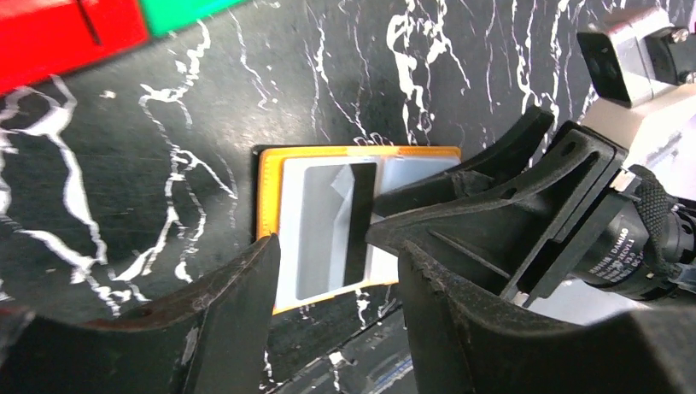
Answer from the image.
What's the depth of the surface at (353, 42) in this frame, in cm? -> 21.3 centimeters
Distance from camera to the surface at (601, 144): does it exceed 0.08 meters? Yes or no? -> yes
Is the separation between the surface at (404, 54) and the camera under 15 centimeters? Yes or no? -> no
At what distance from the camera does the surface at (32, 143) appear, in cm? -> 14.2 centimeters
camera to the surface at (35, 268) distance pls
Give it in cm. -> 15.3 centimeters
